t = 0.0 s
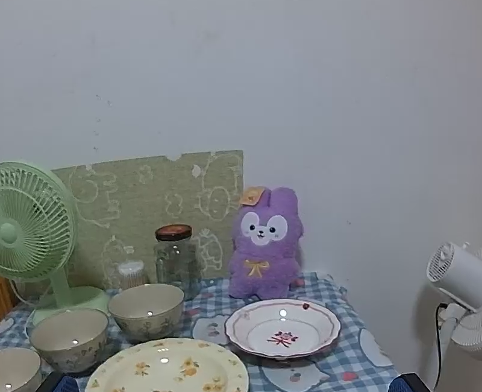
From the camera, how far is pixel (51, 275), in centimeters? About 59.3 cm
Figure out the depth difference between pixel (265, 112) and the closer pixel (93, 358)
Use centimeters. About 30.0 cm
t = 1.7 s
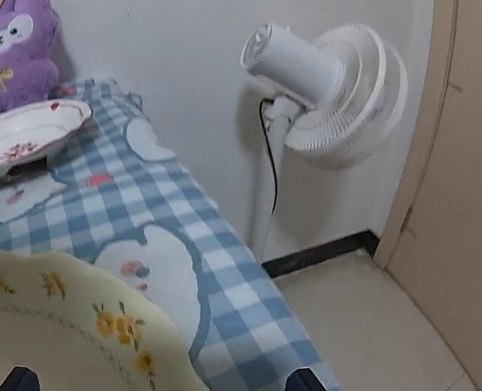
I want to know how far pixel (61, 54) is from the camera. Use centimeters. About 51.7 cm
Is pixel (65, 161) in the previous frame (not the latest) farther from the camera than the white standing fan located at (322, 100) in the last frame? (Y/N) Y
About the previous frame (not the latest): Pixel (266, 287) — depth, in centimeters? About 68.2 cm
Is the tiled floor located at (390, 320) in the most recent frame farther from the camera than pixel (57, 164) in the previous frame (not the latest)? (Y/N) Y
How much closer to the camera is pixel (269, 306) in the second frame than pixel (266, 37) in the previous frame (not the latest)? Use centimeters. 55.4 cm
